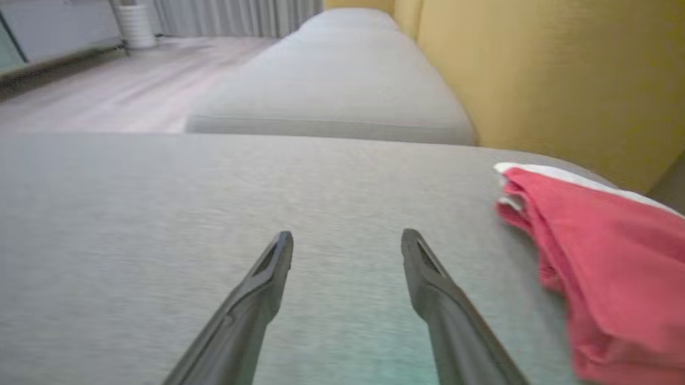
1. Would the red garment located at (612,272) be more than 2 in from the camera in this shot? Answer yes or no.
yes
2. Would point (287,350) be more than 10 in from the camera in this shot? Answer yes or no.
no
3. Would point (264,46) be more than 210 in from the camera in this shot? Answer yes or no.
no
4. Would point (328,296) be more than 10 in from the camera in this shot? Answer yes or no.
no
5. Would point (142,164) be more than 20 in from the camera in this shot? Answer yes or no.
no
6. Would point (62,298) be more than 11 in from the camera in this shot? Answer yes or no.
no
